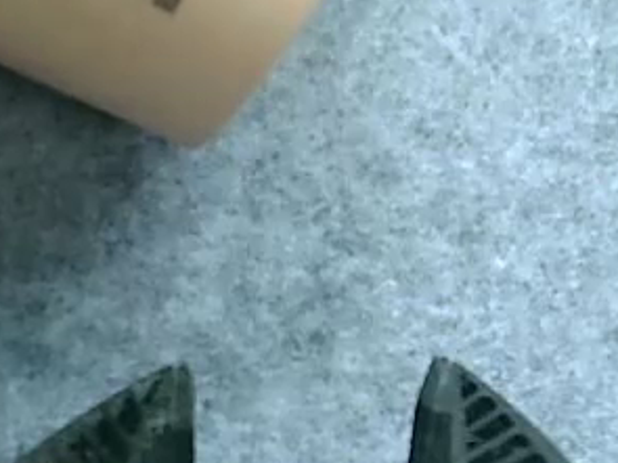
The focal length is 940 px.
(1) What's the depth to pixel <480, 407>? Round it.
Solution: Maybe 4 inches.
(2) In the actual world, pixel <608, 256> is how far from pixel <327, 371>? Round it.
Solution: ~2 inches
(3) Find the distance between pixel <327, 371> and the camera. Round it.
Solution: I'd estimate 6 inches.
(4) What's the depth to pixel <608, 256>? Round it.
Solution: Estimated at 6 inches.
(5) How far into the scene is pixel <464, 313>, counting from the camera? Round it.
Solution: Its depth is about 6 inches.
(6) quick q: pixel <575, 185> under 3.3 inches from the cam? Yes or no?
Solution: no
(7) i need the depth for pixel <342, 38>
Round it.
Solution: Estimated at 6 inches.
